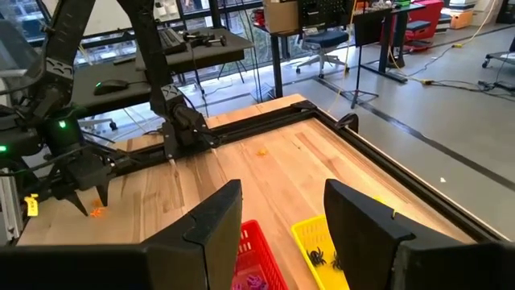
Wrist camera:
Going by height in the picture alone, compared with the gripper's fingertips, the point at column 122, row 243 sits lower.
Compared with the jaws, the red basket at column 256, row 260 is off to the left.
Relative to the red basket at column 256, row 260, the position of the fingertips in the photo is higher.
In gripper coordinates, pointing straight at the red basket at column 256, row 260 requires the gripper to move down.
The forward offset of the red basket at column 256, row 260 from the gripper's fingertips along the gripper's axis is 0.22 m.
